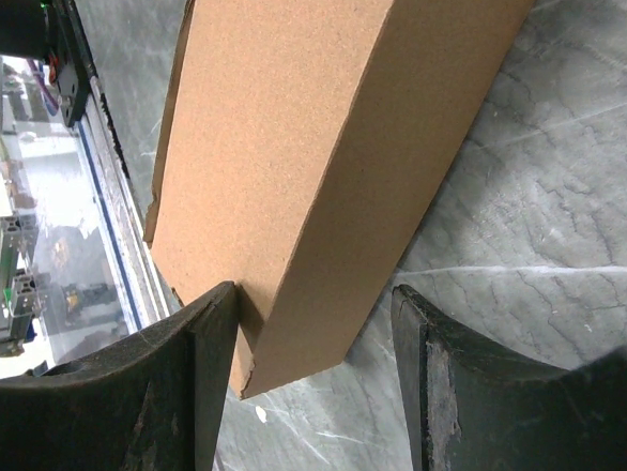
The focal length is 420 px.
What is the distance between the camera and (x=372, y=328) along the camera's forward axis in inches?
6.81

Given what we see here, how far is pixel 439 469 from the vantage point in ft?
0.27

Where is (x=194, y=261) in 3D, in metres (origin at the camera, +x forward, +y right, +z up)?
(0.168, -0.047, -0.010)

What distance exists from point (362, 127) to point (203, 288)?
0.302ft

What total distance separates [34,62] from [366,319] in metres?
0.55

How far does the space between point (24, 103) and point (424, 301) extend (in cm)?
72.3

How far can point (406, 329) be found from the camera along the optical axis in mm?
117

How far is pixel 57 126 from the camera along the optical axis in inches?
19.84

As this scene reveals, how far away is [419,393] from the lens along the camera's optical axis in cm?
9.5

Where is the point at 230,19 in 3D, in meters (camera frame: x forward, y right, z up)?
(0.132, -0.026, 0.067)

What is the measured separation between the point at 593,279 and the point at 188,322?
10.8cm

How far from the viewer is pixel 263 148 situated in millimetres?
127

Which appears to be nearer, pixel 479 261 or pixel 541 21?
pixel 541 21

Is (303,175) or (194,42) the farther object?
(194,42)

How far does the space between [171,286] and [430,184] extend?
0.12m

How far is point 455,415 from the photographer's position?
72 millimetres

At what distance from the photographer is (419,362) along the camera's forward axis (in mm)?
97

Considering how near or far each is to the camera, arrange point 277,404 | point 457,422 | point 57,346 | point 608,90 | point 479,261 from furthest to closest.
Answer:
point 57,346 > point 277,404 > point 479,261 > point 608,90 > point 457,422

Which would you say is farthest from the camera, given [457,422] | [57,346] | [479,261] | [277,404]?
[57,346]

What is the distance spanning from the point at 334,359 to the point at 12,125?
789 mm

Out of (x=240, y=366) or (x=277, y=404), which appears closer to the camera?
(x=240, y=366)

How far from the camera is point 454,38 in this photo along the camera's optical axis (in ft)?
0.34

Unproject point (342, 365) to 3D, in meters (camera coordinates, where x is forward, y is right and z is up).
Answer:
(0.189, 0.013, -0.059)
